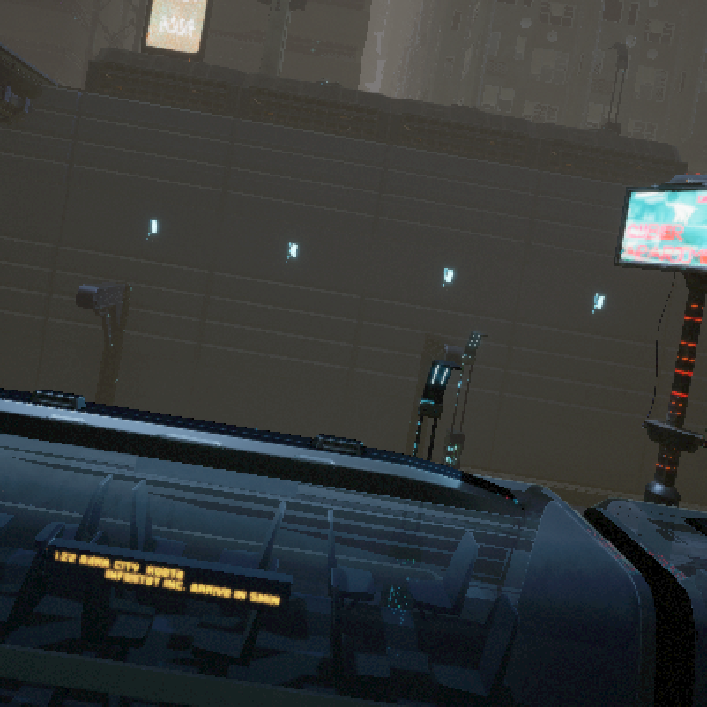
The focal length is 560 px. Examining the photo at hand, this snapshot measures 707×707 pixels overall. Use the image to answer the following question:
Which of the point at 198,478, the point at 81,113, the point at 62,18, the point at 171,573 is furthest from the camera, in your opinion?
the point at 62,18

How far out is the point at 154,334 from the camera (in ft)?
71.3

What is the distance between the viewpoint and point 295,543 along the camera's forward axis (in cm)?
1470

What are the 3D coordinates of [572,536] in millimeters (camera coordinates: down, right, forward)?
(1835, 2250, 6351)

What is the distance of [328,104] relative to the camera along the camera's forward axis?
21.0 meters

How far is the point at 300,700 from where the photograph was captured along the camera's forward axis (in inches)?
193

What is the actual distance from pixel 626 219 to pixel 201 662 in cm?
1010

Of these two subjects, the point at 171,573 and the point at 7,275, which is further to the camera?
the point at 7,275

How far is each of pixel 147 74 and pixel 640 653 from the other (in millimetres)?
22848

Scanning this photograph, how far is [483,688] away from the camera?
5.38 metres

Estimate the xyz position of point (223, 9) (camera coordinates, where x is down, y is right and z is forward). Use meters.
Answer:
(-19.66, -7.44, 29.32)

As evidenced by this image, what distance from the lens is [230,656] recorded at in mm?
5090

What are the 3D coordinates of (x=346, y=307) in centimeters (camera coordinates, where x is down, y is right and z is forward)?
(-191, -31, 2189)

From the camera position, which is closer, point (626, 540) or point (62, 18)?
point (626, 540)

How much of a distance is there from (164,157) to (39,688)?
1813 centimetres

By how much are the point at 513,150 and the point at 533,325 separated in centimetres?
693

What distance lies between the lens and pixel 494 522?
1843cm

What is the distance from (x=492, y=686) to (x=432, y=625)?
4.78 ft

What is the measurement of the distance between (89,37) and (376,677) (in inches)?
1401

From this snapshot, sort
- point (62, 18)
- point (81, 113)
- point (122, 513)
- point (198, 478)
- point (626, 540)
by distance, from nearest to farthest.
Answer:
point (626, 540)
point (198, 478)
point (122, 513)
point (81, 113)
point (62, 18)

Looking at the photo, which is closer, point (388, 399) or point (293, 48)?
point (388, 399)

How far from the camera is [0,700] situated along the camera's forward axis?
6914 mm

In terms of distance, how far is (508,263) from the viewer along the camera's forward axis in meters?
22.3
